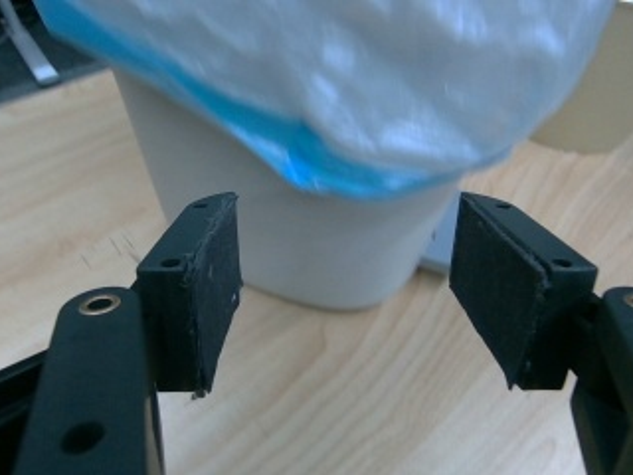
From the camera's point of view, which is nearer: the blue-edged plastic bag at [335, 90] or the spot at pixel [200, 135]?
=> The blue-edged plastic bag at [335, 90] is closest.
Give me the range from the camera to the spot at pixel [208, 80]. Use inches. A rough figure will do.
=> Approximately 5 inches.
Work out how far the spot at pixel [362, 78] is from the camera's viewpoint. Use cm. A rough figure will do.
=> Estimated at 12 centimetres.
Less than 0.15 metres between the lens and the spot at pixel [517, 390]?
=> no
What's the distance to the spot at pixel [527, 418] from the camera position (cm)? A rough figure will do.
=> The camera is 24 centimetres from the spot at pixel [527, 418].
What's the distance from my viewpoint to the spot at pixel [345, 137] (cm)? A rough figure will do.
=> That's 13 centimetres.
